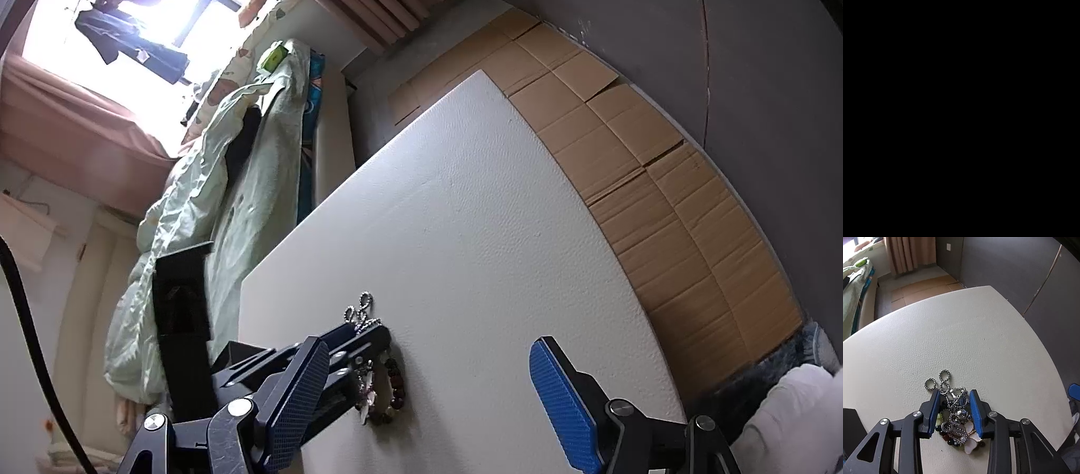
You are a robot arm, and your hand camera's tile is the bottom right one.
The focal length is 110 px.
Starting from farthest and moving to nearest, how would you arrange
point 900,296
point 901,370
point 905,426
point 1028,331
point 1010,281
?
1. point 900,296
2. point 1010,281
3. point 1028,331
4. point 901,370
5. point 905,426

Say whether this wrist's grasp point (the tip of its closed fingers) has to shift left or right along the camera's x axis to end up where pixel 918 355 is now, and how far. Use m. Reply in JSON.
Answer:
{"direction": "left", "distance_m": 0.047}

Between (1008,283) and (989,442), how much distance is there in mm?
699

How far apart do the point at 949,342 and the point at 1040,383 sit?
150mm

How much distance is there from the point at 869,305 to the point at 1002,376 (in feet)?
2.882

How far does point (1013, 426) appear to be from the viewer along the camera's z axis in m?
0.065

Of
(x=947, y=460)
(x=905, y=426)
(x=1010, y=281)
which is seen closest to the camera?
(x=905, y=426)

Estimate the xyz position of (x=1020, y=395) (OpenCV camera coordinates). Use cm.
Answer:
(7.9, 5.1, 12.7)

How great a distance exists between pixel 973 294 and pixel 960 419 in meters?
0.214

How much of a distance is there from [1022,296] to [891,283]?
1.379 m

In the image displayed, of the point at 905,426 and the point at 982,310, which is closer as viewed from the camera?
the point at 905,426

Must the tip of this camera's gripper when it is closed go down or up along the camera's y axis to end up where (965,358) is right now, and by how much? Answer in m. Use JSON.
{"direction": "up", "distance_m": 0.041}

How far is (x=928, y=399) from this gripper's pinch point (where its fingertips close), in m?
0.031

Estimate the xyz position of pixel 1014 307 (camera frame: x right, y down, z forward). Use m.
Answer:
(0.313, -0.285, 0.560)

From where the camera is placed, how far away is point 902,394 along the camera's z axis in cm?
11.5

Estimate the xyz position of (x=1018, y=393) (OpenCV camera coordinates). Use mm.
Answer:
(76, 48, 128)

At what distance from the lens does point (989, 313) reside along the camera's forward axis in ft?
0.591

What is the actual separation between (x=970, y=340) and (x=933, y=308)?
86mm

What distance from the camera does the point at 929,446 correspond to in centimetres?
9.2

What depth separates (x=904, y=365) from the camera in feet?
0.428

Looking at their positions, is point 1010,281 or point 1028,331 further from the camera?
point 1010,281

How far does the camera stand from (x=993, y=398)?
124 mm

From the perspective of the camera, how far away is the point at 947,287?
3.021ft

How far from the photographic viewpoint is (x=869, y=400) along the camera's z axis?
0.104 m

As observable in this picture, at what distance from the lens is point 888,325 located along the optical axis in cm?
15.5

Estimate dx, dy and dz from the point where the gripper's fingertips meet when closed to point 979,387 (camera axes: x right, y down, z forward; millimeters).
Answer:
(31, -7, 2)

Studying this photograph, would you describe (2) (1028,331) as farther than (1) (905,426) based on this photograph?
Yes
